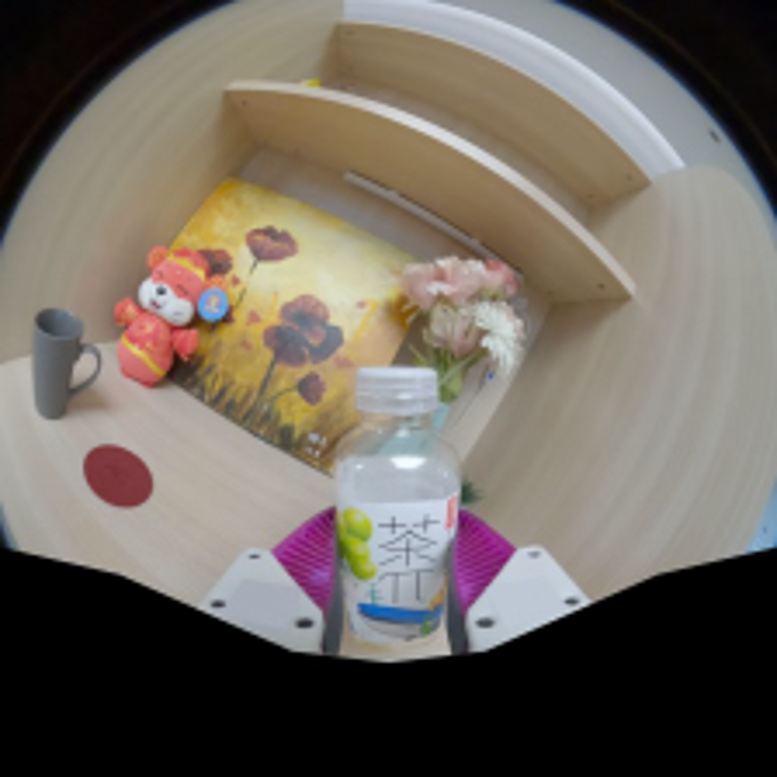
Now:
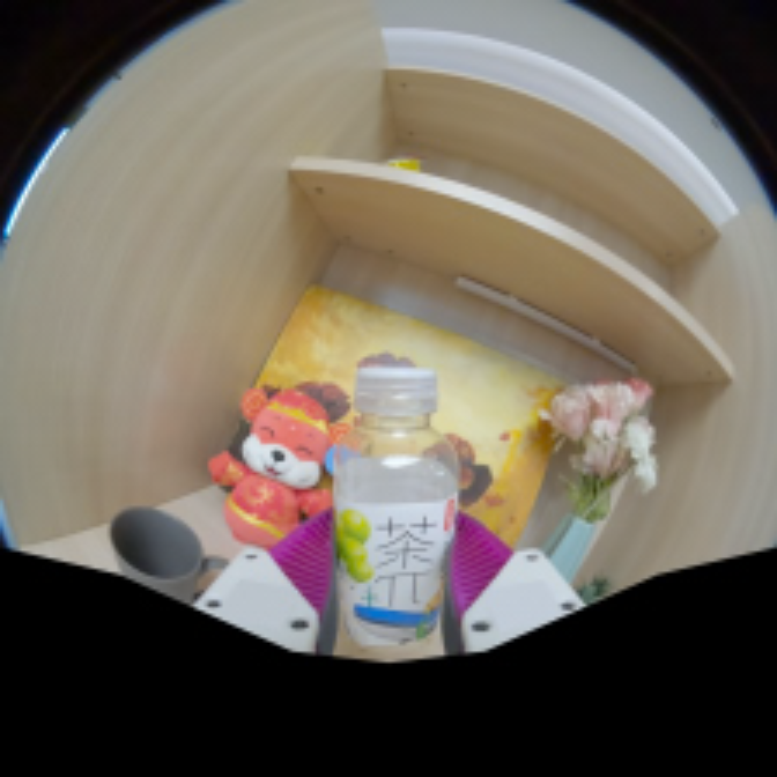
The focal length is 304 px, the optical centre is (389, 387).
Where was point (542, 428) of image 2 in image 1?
[400, 302]
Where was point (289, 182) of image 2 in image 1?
[224, 98]
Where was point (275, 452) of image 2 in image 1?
[159, 288]
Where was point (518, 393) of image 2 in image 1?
[381, 270]
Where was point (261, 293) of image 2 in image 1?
[183, 177]
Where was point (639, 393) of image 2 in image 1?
[495, 272]
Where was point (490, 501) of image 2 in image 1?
[340, 362]
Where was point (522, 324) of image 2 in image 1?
[403, 218]
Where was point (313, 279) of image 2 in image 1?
[231, 172]
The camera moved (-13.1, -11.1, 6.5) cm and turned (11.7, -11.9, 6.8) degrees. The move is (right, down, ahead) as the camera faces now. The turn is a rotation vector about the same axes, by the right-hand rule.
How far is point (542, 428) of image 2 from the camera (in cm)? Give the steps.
Match in image 1: (400, 302)
Lens distortion: too large to triangulate
Estimated depth ~ 44.0 cm
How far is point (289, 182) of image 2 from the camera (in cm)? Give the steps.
Match in image 1: (224, 98)
Lens distortion: too large to triangulate
Estimated depth ~ 32.9 cm
